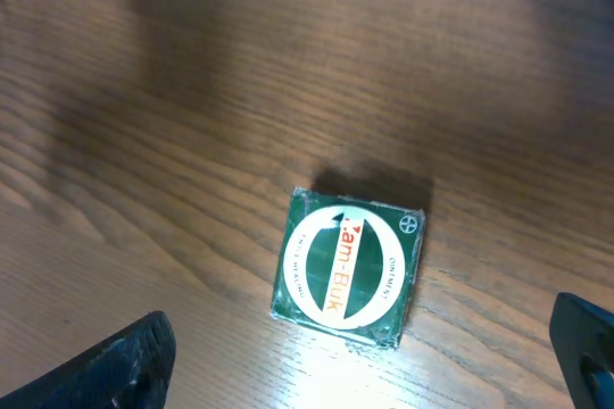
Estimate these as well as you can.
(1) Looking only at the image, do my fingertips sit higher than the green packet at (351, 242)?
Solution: No.
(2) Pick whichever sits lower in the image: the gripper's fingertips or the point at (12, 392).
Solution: In the image, the point at (12, 392) appears lower than the gripper's fingertips.
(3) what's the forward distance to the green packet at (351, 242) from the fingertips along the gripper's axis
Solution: I'd say 74 millimeters.
